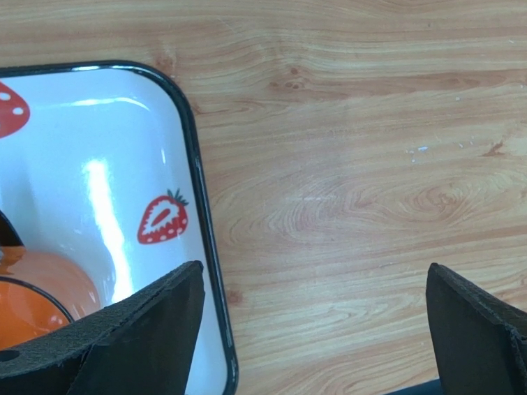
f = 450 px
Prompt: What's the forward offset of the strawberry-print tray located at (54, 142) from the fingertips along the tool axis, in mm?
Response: Looks like 144 millimeters.

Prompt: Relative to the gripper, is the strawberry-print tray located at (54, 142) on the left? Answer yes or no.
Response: Yes

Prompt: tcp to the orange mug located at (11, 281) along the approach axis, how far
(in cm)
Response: Around 3.5 centimeters forward.

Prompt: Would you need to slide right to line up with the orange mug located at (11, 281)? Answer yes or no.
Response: No

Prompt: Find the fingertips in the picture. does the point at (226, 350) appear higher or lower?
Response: The point at (226, 350) is lower in the picture.

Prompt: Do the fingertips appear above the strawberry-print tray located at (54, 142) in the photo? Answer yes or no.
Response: No.

